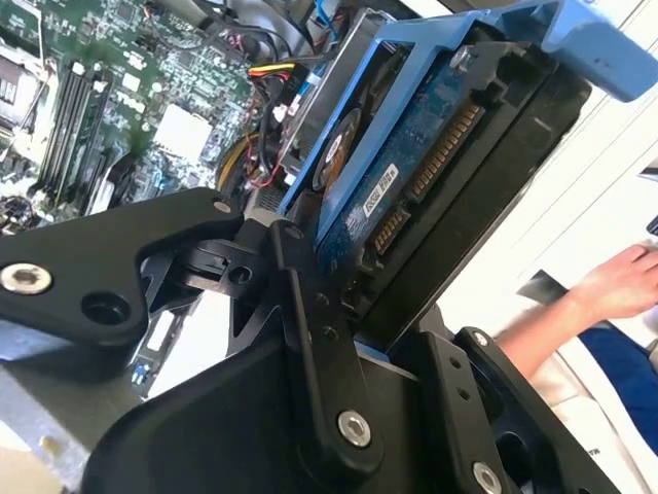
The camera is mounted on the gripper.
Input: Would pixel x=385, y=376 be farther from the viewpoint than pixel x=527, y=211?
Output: No.
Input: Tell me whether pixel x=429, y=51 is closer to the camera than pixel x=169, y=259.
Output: No.
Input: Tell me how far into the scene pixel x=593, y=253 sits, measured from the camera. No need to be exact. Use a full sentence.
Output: Pixel x=593, y=253 has a depth from the camera of 620 millimeters.
